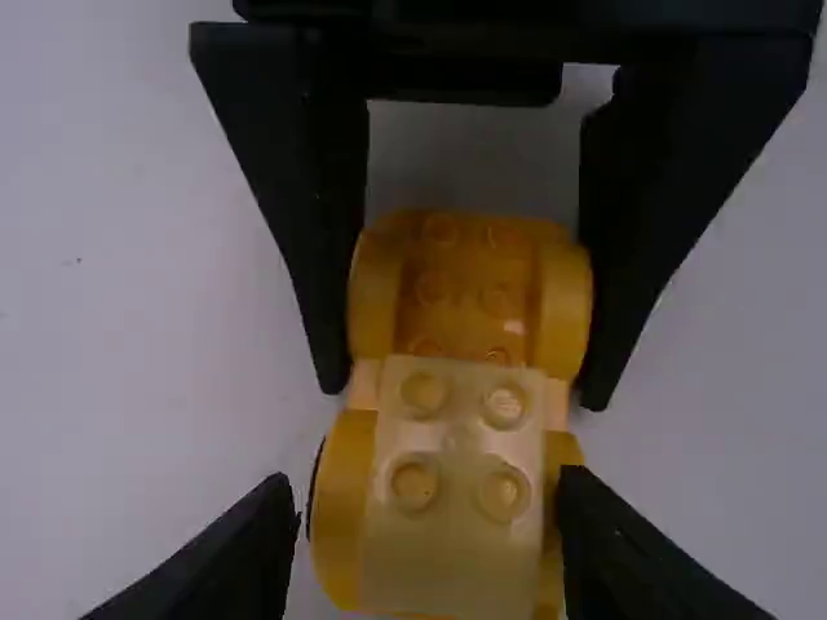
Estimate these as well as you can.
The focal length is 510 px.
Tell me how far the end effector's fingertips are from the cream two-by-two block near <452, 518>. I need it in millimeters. 7 mm
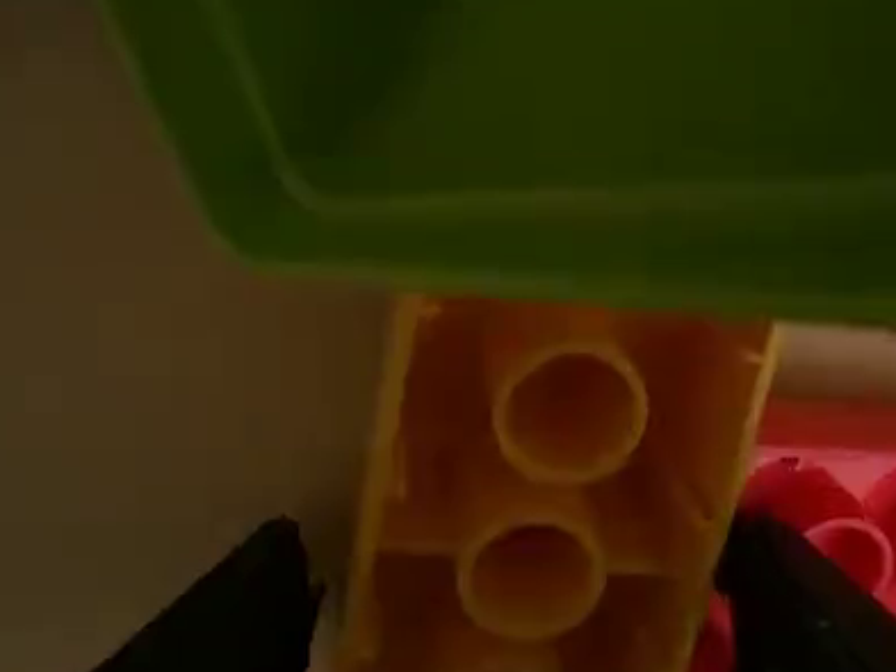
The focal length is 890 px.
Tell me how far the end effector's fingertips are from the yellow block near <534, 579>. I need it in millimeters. 15 mm
